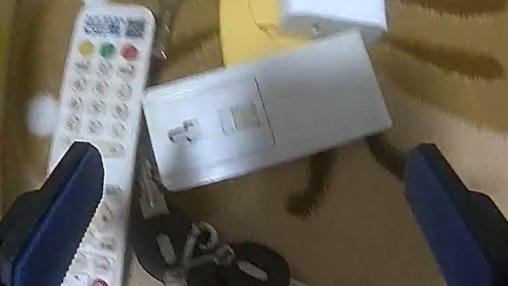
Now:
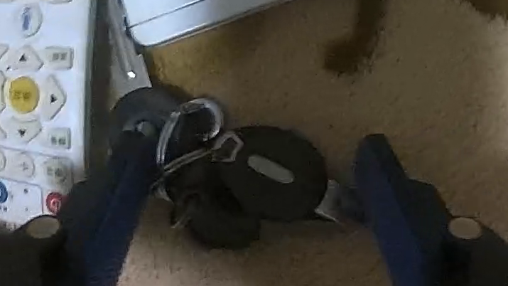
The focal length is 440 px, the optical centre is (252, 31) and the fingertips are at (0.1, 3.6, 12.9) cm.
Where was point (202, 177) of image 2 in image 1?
[207, 273]
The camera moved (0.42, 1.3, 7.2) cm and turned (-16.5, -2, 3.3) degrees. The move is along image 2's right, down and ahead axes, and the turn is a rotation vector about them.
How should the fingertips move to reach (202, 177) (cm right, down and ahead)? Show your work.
In image 1: (207, 273)
Lens distortion: too large to triangulate
Estimated depth ≈ 11.1 cm
Right of the camera ≈ -1.3 cm
Down from the camera ≈ 3.9 cm
From the fingertips = (right, down, depth) − fingertips = (-1.3, 3.9, 11.1) − (0.1, 3.6, 12.9) = (-1.4, 0.3, -1.8) cm
Would closing now pinch that exact spot? yes
